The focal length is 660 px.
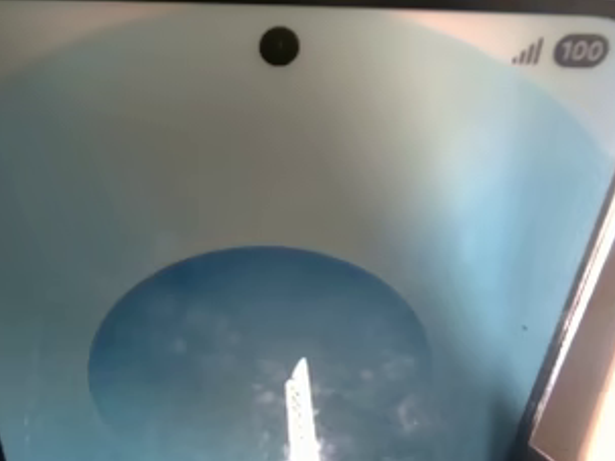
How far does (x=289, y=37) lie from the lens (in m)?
0.06

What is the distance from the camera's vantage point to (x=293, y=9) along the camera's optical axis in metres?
0.06

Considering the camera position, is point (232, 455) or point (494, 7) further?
point (232, 455)

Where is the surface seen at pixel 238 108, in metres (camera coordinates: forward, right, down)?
(0.065, -0.007, -0.012)

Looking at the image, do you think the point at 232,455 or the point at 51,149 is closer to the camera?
the point at 51,149

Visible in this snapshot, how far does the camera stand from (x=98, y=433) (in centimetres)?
8.4

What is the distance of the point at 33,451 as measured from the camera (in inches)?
3.33

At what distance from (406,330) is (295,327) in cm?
1.3

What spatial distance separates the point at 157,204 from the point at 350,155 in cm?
2.1

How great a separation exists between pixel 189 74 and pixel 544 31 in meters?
0.03

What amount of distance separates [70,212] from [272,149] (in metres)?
0.02

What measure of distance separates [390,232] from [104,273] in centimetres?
3.3

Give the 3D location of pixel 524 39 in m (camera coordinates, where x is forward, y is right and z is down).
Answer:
(0.064, 0.020, -0.018)

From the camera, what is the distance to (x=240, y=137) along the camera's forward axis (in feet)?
0.22

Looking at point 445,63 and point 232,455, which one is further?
point 232,455

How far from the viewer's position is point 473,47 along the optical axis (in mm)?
64

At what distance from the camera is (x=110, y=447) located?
0.280 ft

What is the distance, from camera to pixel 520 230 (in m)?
0.07

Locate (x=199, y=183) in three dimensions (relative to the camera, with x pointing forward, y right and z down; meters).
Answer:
(0.069, -0.011, -0.005)

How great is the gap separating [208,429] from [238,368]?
11 mm

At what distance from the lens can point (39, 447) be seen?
84 mm
